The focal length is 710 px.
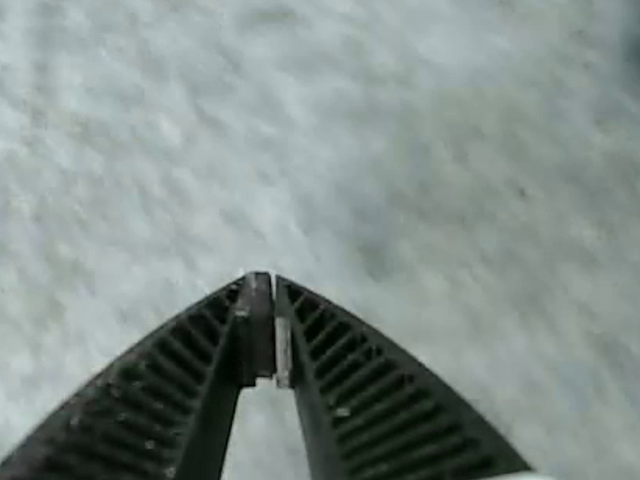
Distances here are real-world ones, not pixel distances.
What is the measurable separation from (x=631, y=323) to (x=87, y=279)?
0.121m

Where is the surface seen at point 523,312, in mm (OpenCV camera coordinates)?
(45, 16, 162)

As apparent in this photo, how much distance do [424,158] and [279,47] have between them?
39 mm

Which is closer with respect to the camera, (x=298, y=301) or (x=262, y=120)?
(x=298, y=301)

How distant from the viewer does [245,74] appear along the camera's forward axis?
14.5 cm

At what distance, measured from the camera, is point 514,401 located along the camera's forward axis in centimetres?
16.8

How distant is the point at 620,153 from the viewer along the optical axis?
6.01 inches

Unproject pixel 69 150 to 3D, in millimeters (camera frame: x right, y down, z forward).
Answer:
(-53, -19, 148)

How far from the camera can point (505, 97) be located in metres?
0.148

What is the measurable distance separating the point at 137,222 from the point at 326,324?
0.055 metres

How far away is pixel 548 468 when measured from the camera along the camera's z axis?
17.3 centimetres

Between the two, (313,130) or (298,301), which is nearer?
(298,301)

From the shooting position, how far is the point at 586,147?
0.152 metres

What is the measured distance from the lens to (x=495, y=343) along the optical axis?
0.538 ft

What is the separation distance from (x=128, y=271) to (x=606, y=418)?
11.4 centimetres

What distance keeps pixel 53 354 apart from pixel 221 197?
53mm

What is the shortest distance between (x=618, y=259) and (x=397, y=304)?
0.162ft

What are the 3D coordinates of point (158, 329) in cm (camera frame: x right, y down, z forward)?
(-2.5, 1.4, 11.2)

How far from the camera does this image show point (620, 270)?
0.160 metres

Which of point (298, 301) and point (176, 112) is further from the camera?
point (176, 112)

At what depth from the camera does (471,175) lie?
15.3cm
